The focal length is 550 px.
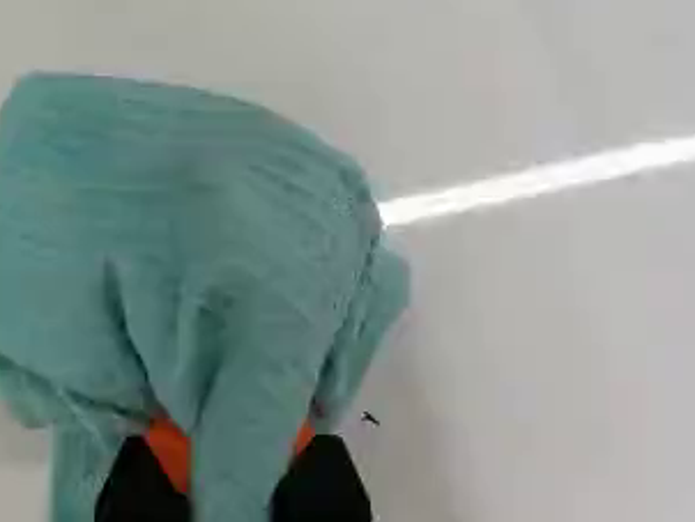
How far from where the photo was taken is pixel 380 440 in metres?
0.210

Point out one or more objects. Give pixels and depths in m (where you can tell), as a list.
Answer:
- tabletop [620, 447]: 0.228 m
- green towel [157, 215]

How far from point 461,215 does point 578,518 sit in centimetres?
12.5

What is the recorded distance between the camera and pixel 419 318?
23.1 cm

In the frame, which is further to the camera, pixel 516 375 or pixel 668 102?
pixel 668 102

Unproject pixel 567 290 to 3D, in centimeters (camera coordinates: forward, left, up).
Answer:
(24.8, -8.6, -1.4)

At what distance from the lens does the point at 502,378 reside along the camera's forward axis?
229mm

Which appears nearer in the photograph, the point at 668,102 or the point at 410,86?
the point at 410,86

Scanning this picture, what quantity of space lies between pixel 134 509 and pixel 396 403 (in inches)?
4.81

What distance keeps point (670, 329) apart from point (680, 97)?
111 mm

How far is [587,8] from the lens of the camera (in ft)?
0.996

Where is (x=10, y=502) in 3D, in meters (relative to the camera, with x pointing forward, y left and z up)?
(0.172, 0.121, -0.087)

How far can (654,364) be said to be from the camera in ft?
0.799

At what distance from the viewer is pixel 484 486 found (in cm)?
21.2

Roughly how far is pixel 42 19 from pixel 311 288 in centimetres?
21.1

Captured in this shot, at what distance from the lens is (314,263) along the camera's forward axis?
142mm

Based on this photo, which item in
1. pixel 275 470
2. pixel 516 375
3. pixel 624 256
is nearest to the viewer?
pixel 275 470

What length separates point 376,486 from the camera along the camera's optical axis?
20.3 centimetres
